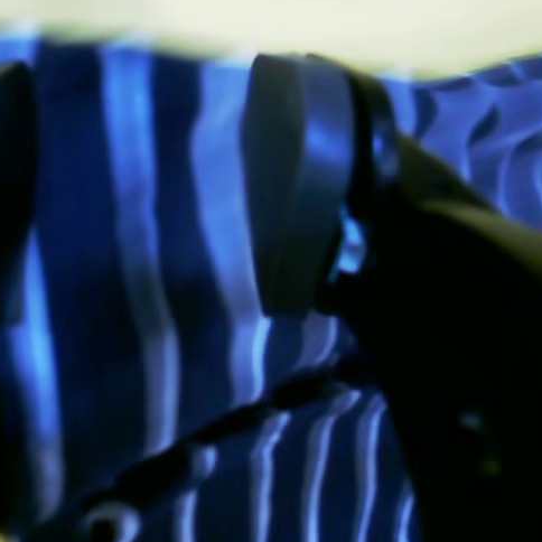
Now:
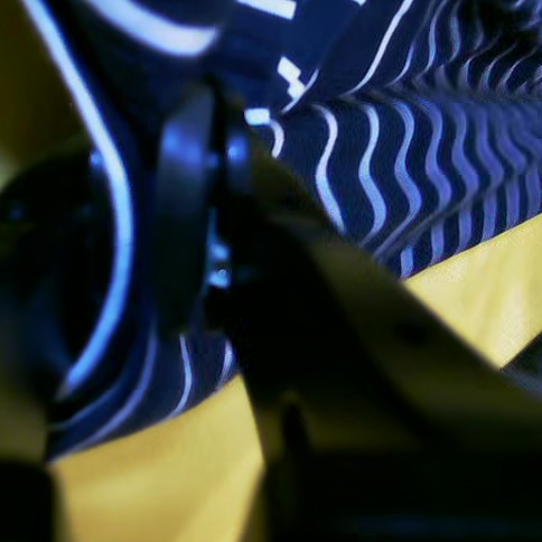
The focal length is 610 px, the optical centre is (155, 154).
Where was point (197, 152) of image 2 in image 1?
moved
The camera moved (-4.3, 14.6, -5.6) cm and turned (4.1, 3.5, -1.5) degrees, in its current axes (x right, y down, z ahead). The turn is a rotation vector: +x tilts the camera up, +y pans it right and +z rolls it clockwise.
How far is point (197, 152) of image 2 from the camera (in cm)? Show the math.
In image 1: it moved, so can't triangulate
Estimated depth ≈ 9.5 cm
